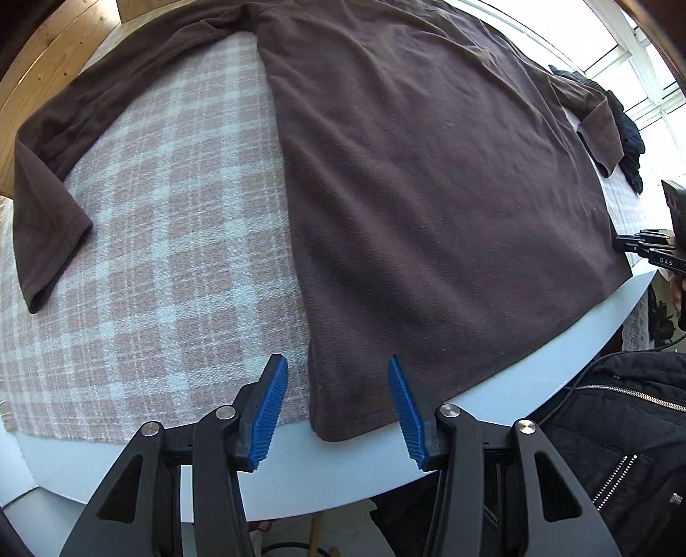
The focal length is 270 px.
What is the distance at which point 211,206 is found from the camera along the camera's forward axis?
6.78 inches

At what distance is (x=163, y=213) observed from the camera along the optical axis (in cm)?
16.5

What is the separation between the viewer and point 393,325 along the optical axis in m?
0.158

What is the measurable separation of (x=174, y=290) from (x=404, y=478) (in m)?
0.207

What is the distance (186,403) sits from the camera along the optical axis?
0.139 meters

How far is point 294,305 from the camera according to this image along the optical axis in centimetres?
16.2

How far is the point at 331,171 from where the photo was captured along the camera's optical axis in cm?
17.0

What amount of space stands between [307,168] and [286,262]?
0.215 feet

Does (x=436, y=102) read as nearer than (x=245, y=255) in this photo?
No

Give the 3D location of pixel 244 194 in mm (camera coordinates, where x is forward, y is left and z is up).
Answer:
(177, 71, 61)

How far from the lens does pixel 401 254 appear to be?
0.544ft

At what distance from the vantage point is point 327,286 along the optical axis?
0.155m

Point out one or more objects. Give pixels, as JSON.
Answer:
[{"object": "white table", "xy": [537, 386]}, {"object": "black zipped jacket", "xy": [624, 451]}]

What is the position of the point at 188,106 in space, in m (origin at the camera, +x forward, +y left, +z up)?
(0.184, 0.147, 0.168)

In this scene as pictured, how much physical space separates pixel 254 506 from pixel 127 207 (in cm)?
24.9

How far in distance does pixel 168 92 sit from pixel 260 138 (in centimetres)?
14.2

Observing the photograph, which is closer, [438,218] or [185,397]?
[185,397]

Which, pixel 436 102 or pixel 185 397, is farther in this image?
pixel 436 102
